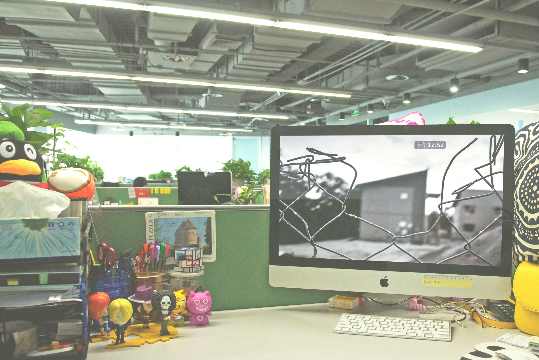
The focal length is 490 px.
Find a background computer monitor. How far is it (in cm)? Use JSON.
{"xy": [392, 208], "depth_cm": 131.0}
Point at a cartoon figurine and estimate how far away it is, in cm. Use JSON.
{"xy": [163, 307], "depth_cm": 116.9}
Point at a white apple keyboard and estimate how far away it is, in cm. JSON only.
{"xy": [394, 327], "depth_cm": 123.1}
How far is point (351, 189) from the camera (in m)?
1.332
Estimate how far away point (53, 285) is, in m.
1.037
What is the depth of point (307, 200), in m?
1.351
